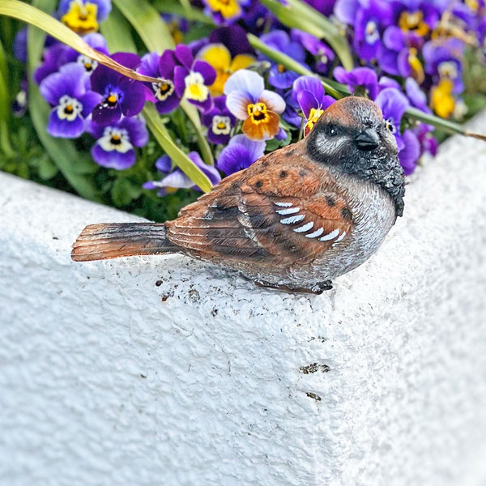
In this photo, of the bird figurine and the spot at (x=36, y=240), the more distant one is the spot at (x=36, y=240).
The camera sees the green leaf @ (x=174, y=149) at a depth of 51.2 cm.
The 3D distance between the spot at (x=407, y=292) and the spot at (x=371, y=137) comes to 9.9 cm.
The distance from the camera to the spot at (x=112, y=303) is 49.7 cm.
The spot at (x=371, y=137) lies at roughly 42.9 cm from the camera.
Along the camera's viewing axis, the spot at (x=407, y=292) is 49.8 cm out.
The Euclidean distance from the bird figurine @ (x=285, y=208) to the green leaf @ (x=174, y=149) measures 9.6 cm.
